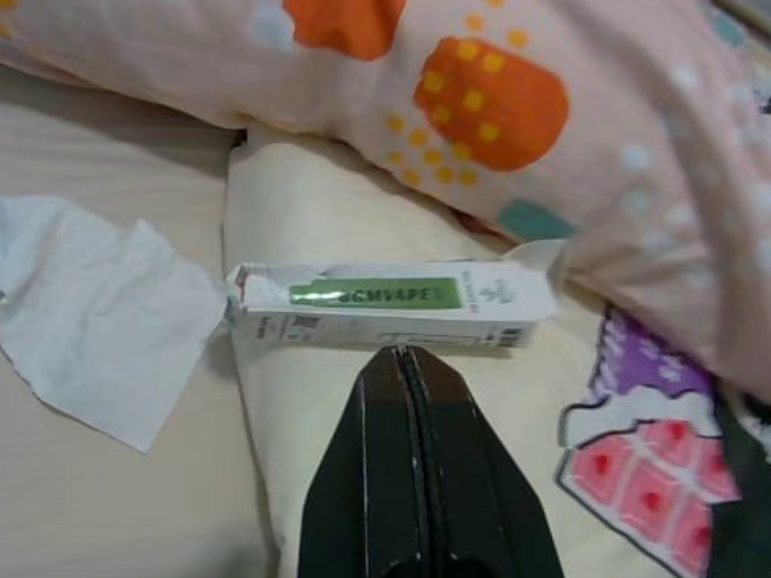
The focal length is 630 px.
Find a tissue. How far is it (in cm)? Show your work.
Position in the image: (75, 301)
Endpoints: (6, 356), (87, 210)
Apparent size = √((87 − 6)² + (356 − 210)²) = 167 px
Actual size ≈ 8.3 cm
Depth = focal length × actual size / apparent size = 630 × 8.3 / 167 = 31.3 cm
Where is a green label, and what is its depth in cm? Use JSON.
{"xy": [387, 305], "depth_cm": 27.3}
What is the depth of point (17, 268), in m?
0.286
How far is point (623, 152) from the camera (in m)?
0.298
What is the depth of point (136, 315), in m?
0.297
